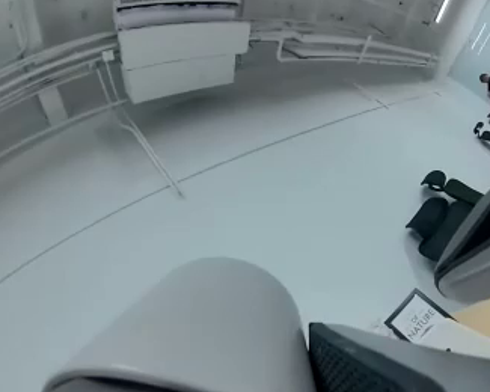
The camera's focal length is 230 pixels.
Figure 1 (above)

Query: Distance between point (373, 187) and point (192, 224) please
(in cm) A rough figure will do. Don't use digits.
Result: One hundred nineteen centimetres
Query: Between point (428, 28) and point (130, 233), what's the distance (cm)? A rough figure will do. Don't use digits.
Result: Six hundred nineteen centimetres
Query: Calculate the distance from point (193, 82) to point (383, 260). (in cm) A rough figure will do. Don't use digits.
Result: One hundred eighty-one centimetres
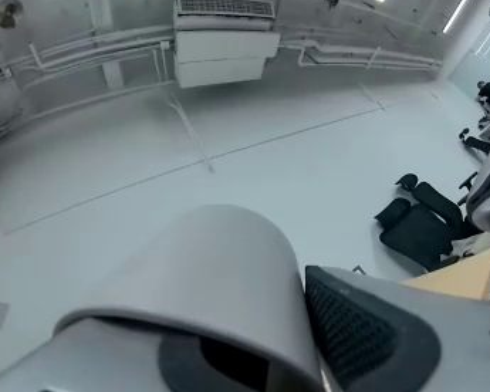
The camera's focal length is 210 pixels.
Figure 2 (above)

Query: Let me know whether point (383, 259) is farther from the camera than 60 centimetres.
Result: Yes
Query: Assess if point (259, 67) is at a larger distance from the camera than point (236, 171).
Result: Yes
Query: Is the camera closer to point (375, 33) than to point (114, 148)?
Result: No
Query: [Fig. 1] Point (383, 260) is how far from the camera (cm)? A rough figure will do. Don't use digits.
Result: One hundred five centimetres
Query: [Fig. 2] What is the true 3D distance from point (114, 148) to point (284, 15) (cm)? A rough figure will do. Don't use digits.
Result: Two hundred fifty-five centimetres
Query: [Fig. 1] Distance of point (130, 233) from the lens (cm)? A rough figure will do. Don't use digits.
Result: One hundred twelve centimetres
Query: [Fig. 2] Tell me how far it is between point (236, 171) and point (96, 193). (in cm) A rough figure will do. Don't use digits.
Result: One hundred two centimetres
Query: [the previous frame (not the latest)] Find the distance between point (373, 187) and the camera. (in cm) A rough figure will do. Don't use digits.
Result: One hundred forty-one centimetres
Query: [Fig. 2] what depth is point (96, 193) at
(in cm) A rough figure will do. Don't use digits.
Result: One hundred forty-two centimetres
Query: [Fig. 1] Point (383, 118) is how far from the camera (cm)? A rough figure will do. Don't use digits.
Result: Two hundred eleven centimetres
